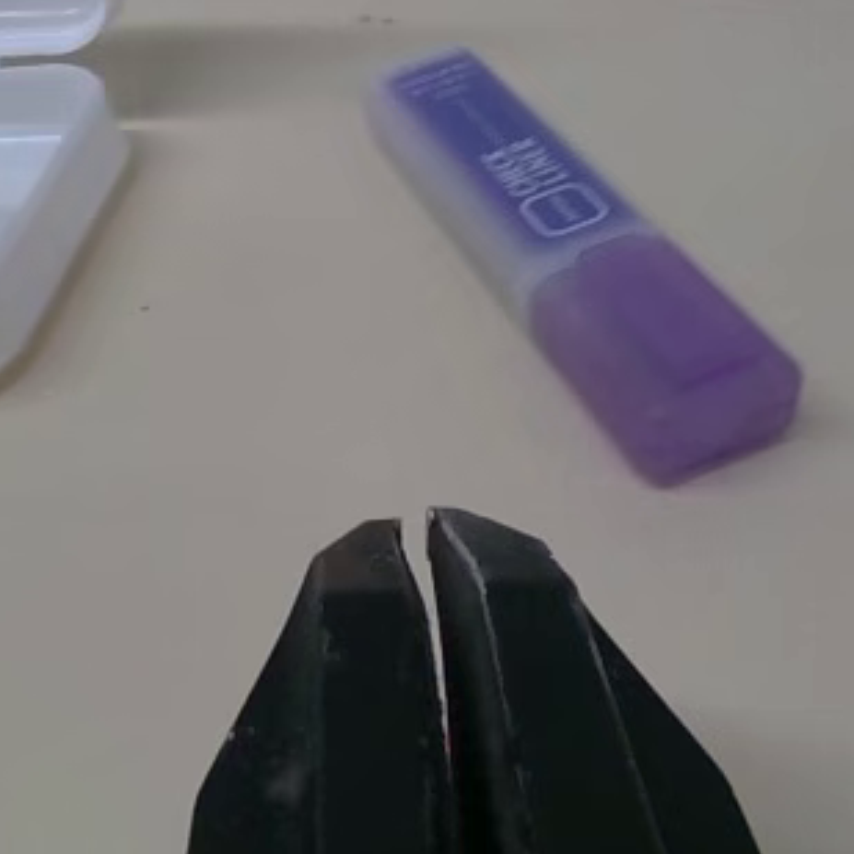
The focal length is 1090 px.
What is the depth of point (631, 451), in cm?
16.0
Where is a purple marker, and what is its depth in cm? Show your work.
Pixel: (581, 255)
Endpoints: (517, 322), (632, 207)
Apparent span = √((632 - 517)² + (322 - 207)²) = 163 px
True span ≈ 2.7 cm
Distance from the camera = focal length × true span / apparent span = 1090 × 2.7 / 163 = 18.1 cm
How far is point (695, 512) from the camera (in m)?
0.156
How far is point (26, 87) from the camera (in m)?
0.246
